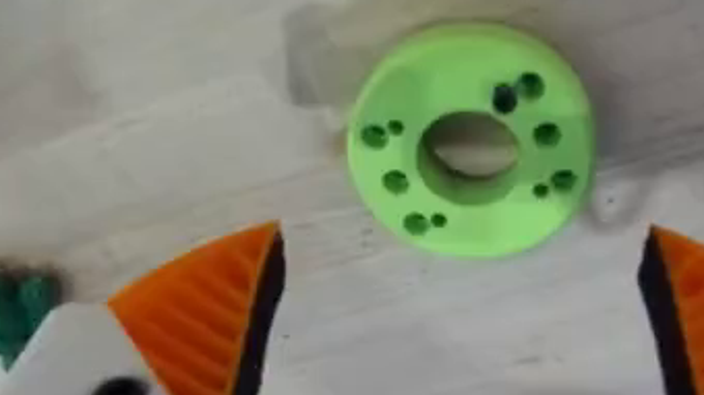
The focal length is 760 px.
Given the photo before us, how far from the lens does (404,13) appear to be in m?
0.259

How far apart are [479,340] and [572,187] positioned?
0.332 feet

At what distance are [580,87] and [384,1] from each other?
0.073m

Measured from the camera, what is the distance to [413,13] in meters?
0.258

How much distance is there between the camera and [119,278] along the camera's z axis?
0.354 metres

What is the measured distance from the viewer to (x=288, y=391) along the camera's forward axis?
0.374 m

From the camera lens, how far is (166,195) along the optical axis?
32.3 cm

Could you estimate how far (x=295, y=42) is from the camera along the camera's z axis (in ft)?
0.897

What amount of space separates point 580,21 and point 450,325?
0.482 ft

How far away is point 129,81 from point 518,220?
0.154 meters

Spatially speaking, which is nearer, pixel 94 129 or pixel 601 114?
pixel 601 114

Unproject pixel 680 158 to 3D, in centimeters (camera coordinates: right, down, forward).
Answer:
(12.0, -1.5, 26.5)

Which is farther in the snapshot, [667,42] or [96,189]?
[96,189]

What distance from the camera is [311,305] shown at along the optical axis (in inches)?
13.40

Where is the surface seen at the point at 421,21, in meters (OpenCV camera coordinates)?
(0.024, -0.060, 0.259)

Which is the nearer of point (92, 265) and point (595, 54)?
point (595, 54)

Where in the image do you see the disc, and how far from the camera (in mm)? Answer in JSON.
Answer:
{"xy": [471, 141], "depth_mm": 278}

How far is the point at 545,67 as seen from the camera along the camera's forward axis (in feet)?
0.782
